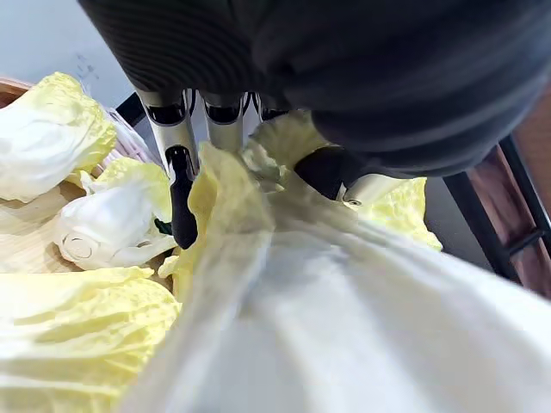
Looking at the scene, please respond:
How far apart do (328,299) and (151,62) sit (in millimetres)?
78

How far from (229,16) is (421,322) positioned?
0.260 feet

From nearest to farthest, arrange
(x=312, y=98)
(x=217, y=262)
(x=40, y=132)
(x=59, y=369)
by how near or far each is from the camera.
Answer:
1. (x=312, y=98)
2. (x=217, y=262)
3. (x=59, y=369)
4. (x=40, y=132)

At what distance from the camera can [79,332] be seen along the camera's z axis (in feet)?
0.506

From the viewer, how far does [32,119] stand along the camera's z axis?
0.786ft

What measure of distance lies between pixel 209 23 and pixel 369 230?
0.071m

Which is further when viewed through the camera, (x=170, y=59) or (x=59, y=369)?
(x=59, y=369)

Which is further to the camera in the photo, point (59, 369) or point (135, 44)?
point (59, 369)

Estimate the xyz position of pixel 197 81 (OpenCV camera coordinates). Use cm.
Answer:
(-2.3, -3.7, 7.2)

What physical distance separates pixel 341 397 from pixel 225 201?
70 mm

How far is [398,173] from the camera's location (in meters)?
0.076

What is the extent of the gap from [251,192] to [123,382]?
147mm

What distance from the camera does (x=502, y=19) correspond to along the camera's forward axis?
1.50 inches

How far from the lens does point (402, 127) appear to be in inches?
2.14

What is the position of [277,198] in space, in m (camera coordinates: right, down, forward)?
(-0.002, -0.007, 0.100)

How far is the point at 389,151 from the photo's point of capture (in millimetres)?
62

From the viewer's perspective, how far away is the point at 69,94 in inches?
11.07

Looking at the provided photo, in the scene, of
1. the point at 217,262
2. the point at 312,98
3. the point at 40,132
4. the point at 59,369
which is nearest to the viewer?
the point at 312,98

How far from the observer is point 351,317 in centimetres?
6.4

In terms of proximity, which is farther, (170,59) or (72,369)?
(72,369)

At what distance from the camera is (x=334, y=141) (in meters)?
0.066

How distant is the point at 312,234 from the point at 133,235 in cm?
22.8

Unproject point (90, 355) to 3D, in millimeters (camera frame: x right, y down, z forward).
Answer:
(-111, 81, 151)
